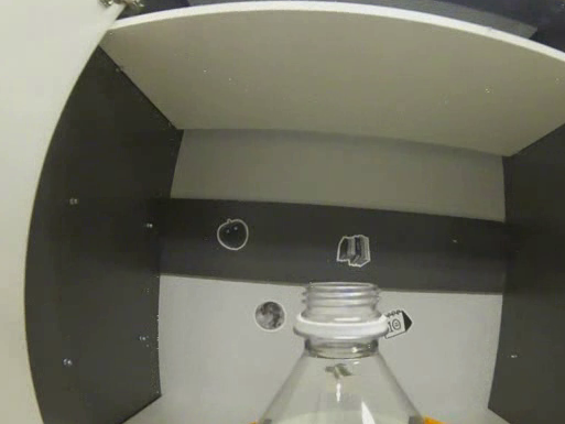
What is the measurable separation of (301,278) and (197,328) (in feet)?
0.519

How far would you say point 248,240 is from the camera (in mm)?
456

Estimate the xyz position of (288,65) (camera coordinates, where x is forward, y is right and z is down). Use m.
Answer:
(0.320, -0.001, -0.162)

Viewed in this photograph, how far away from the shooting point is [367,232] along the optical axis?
44.8cm

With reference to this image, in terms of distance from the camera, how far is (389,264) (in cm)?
43.7

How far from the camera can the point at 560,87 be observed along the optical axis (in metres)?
0.249

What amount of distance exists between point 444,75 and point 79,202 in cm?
35.5

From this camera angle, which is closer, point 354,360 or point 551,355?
point 354,360

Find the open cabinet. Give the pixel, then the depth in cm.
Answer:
[344, 74], 32.6 cm

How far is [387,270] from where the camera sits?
17.17 inches

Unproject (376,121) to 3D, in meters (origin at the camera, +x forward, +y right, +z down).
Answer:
(0.422, 0.110, -0.131)

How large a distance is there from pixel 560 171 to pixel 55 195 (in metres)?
0.498

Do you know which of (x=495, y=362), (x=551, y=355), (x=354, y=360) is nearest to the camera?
(x=354, y=360)

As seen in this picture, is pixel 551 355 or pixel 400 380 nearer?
pixel 551 355

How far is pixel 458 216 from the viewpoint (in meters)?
0.444

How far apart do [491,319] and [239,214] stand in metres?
0.382

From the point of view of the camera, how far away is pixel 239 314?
439mm

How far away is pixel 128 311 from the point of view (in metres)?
0.372
